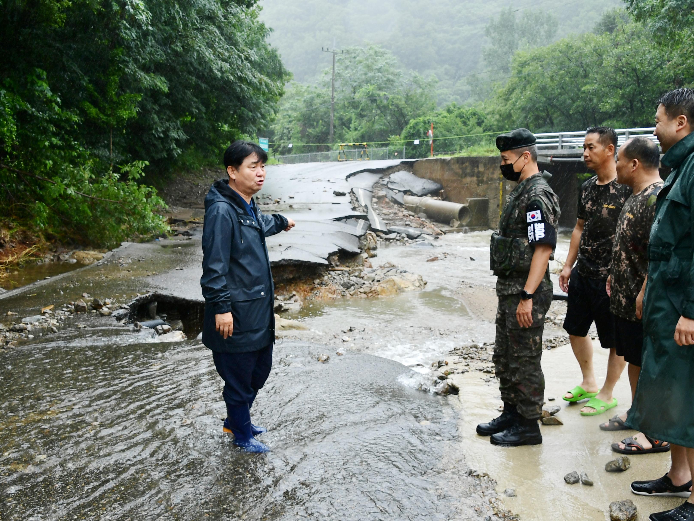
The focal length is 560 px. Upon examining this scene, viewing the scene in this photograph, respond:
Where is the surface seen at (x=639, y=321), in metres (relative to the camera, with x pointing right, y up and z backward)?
(1.70, -0.35, -3.25)

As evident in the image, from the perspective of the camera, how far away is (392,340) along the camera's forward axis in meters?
6.94

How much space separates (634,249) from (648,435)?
119 centimetres

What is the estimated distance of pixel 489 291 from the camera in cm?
1003

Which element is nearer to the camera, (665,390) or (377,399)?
(665,390)

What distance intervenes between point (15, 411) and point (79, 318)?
8.41ft

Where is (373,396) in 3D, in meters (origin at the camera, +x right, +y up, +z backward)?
(0.20, -1.01, -4.20)

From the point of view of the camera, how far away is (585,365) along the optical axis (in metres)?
3.98

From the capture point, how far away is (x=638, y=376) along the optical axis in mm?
3329

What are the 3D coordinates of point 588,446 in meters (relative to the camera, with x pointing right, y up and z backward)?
(1.43, -1.10, -3.33)

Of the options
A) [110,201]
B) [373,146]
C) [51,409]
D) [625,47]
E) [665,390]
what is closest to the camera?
[665,390]

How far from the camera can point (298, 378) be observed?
14.7 feet

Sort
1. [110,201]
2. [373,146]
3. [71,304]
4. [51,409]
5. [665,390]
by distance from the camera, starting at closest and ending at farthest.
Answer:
[665,390], [51,409], [71,304], [110,201], [373,146]

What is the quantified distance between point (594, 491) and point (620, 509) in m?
0.28

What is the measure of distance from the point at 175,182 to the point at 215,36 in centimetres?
646

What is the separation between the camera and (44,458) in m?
3.04

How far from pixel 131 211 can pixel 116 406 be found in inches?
281

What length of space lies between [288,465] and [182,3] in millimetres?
11658

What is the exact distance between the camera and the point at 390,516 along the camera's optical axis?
8.54ft

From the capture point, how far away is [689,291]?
7.60 feet

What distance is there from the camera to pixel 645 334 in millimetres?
2645

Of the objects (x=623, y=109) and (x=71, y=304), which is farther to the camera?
(x=623, y=109)

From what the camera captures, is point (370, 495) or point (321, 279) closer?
point (370, 495)
